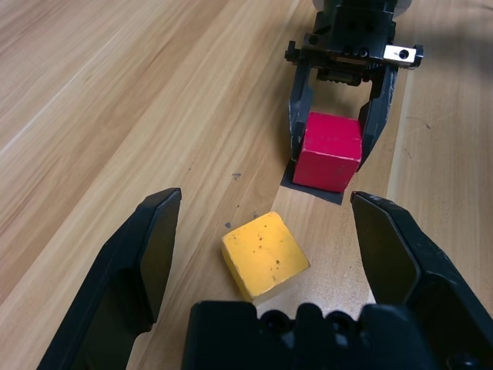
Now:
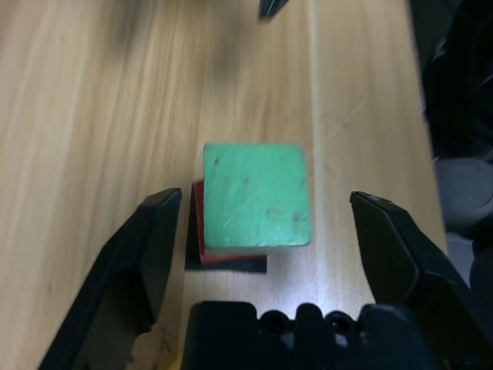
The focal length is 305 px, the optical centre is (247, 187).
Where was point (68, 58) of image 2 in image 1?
[234, 53]
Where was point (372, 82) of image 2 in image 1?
[458, 104]
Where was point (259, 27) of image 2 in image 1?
hidden
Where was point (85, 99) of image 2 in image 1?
[239, 76]
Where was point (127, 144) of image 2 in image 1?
[259, 105]
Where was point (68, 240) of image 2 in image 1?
[207, 149]
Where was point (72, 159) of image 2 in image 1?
[222, 106]
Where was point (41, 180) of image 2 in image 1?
[201, 113]
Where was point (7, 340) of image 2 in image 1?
[158, 191]
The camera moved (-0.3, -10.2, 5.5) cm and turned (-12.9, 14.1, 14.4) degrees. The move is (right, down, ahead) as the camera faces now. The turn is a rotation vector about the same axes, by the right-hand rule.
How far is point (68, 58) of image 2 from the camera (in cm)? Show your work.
Match in image 1: (234, 53)
Lens distortion: small
With the camera's turn undone = (234, 53) rotated by (12.9, -14.1, -14.4) degrees = (99, -31)
Disparity in y = -31 - 58 = -89 px
Pixels from centre = -31 - 187 = -218 px
Depth = (focal length × move down - pixels from centre × move ahead) / disparity = (305 × (-10.2) - (-218) × 5.5) / (-89) = (-3111 - (-1199)) / (-89) = -1912 / (-89) = 21.5 cm
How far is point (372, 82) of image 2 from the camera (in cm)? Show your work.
Match in image 1: (458, 104)
Lens distortion: small
With the camera's turn undone = (458, 104) rotated by (12.9, -14.1, -14.4) degrees = (343, -2)
Disparity in y = -2 - 82 = -84 px
Pixels from centre = -2 - 187 = -189 px
Depth = (focal length × move down - pixels from centre × move ahead) / disparity = (305 × (-10.2) - (-189) × 5.5) / (-84) = (-3111 - (-1039.5)) / (-84) = -2071.5 / (-84) = 24.7 cm
